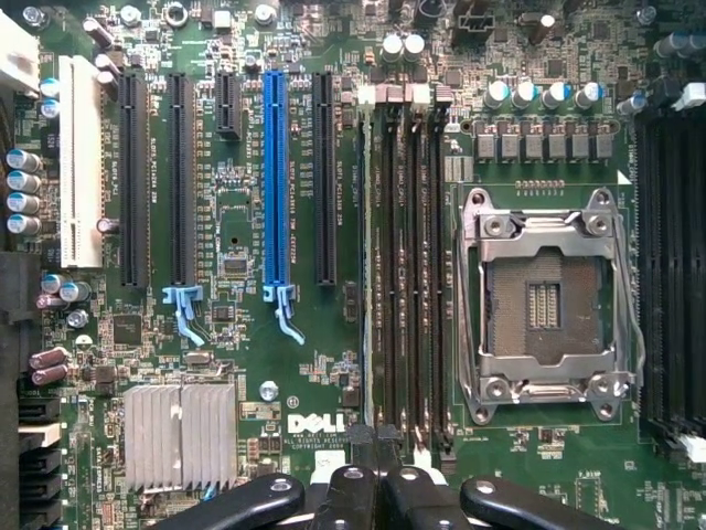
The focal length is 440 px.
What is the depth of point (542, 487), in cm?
19.2
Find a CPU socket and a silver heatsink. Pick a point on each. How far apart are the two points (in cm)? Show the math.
CPU socket: pixel (547, 320), depth: about 19.0 cm
Silver heatsink: pixel (180, 427), depth: about 18.2 cm
Offset across the image: about 16.4 cm
Depth offset = 19.0 - 18.2 = 0.8 cm
Total distance = sqrt(offset across the image^2 + depth offset^2) = sqrt(16.4^2 + 0.8^2) = 16.4 cm
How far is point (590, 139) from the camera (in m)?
0.19
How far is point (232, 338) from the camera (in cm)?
19.0
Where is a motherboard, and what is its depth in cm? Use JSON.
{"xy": [298, 221], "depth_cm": 19.0}
